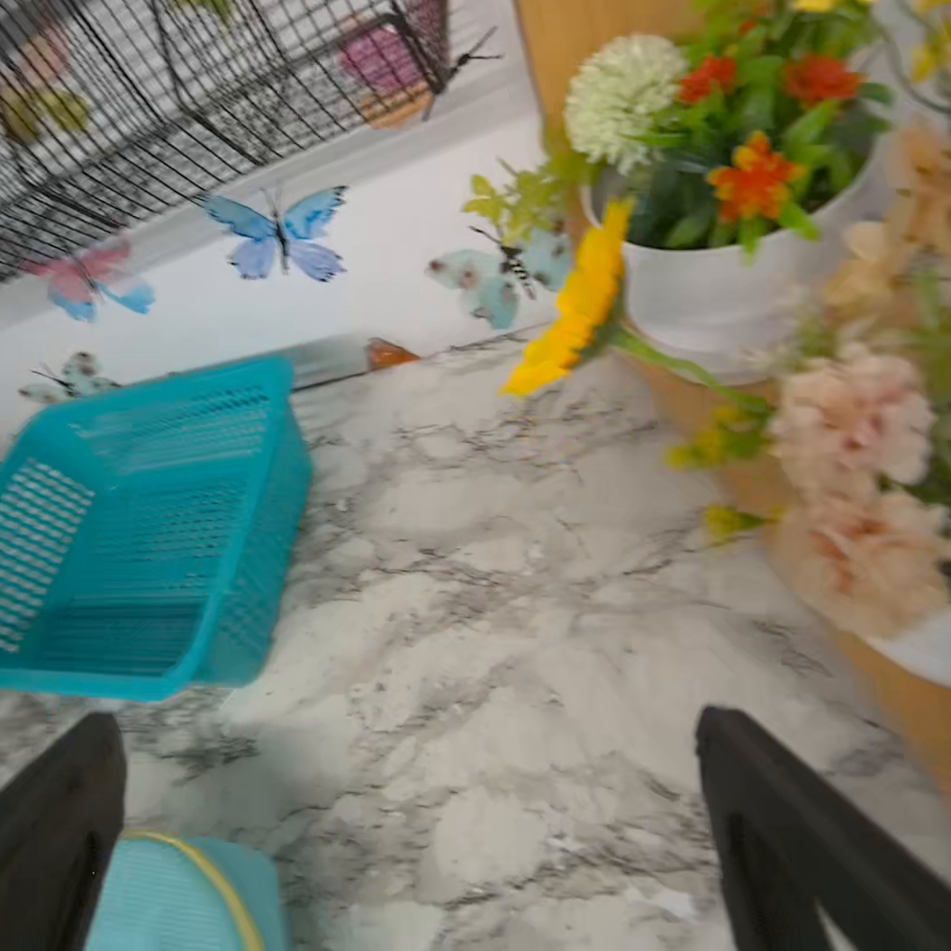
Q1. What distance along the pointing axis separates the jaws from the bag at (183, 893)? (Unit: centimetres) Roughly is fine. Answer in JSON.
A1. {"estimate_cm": 10}

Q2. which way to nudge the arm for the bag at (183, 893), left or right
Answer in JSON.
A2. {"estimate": "left"}

